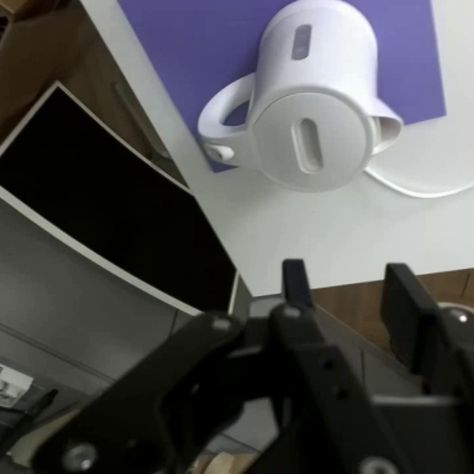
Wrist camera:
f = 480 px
Please estimate the real-world length of the dark white-framed panel near (99, 204), taking its longest visible dimension. (in centimeters) Number only.

73.5

For the dark white-framed panel near (99, 204) and the kettle near (315, 66), which is farther from the camera?

dark white-framed panel

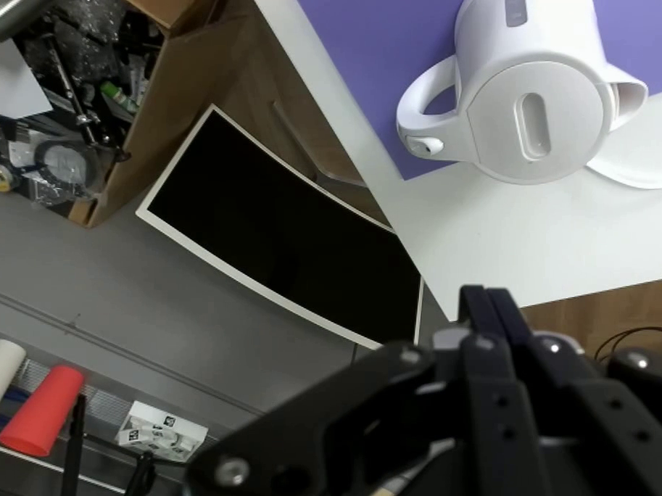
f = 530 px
Please estimate the real-world length of the monitor near (280, 225), taking its longest visible dimension. (in centimeters) Number only.

72.0

For the monitor near (280, 225) and the small button near (426, 147), which is farther from the camera?

monitor

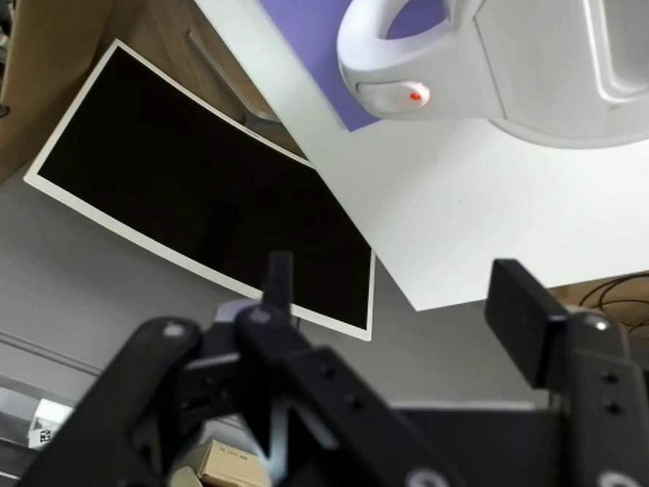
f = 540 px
Please estimate the real-world length of the black-screened monitor near (204, 186), taking its longest visible dimension. (in centimeters) Number only.

73.6

For the black-screened monitor near (204, 186) and the button near (388, 95), which is farther from the camera?

black-screened monitor

